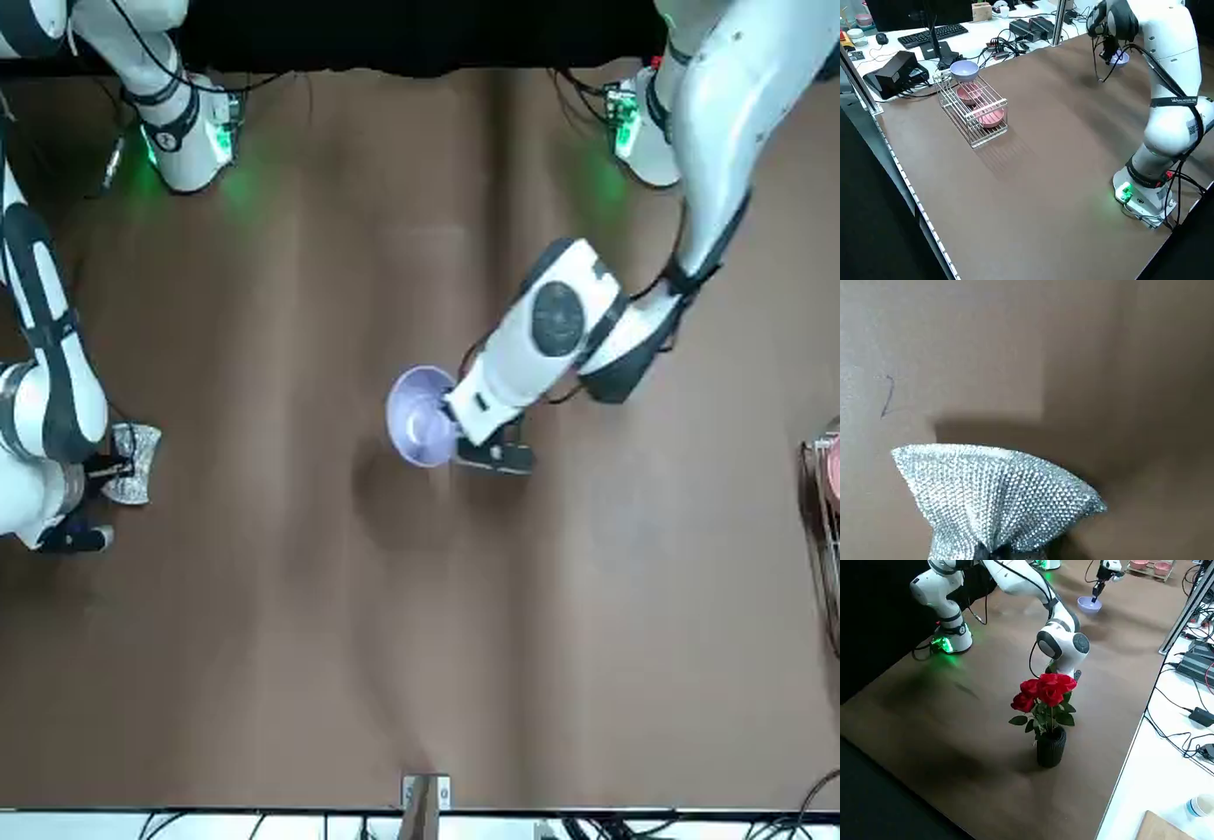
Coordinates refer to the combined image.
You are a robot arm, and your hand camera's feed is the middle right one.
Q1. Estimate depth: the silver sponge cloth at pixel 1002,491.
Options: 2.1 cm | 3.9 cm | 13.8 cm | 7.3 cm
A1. 13.8 cm

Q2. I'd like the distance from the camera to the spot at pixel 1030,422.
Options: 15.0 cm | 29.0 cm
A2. 15.0 cm

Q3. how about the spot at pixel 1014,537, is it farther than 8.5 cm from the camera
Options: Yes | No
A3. Yes

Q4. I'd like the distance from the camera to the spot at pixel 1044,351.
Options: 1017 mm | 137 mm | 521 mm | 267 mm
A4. 137 mm

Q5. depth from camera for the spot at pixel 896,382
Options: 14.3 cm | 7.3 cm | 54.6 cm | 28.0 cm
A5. 14.3 cm

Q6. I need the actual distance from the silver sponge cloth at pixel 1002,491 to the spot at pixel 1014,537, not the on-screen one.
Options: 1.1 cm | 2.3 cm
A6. 2.3 cm

